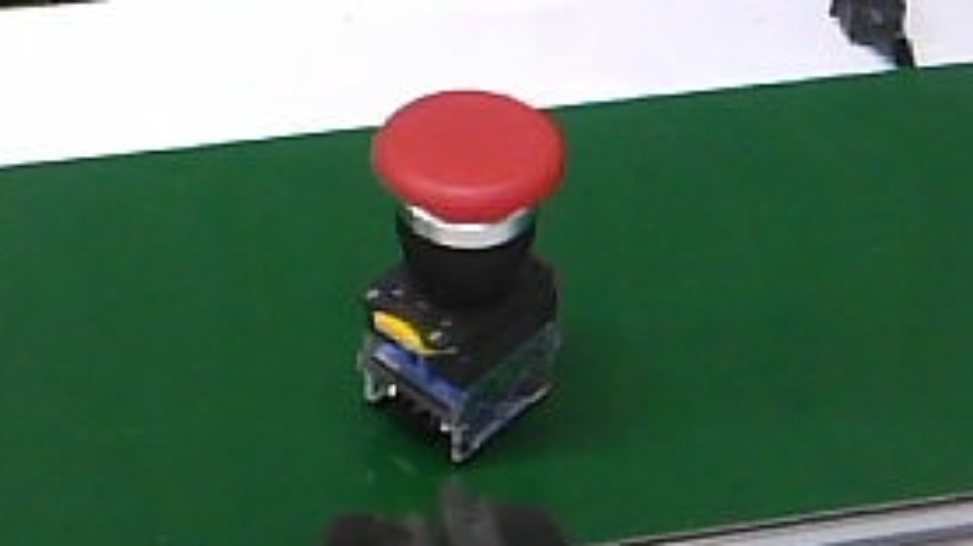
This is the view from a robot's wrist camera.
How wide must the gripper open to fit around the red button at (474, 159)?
About 1.5 in
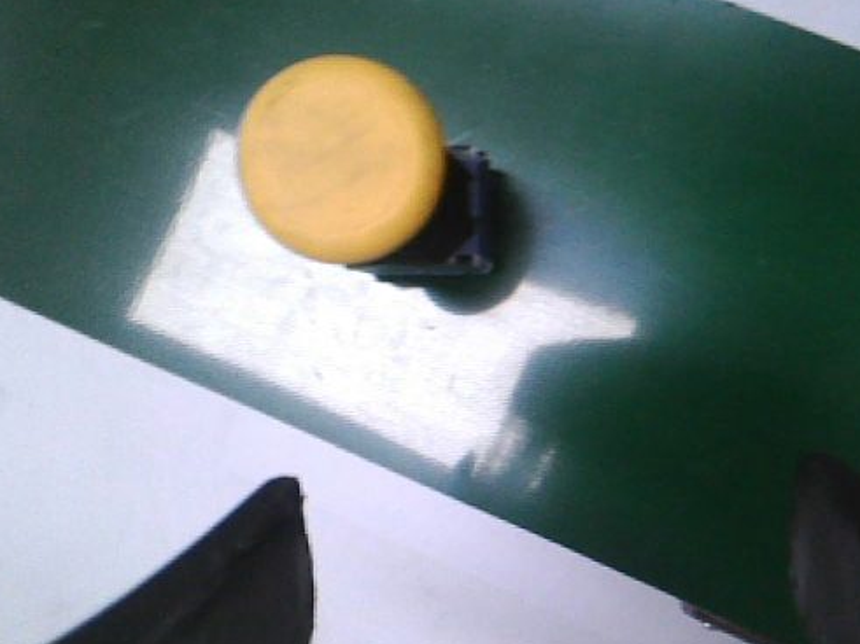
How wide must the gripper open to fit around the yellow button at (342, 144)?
About 1.3 in
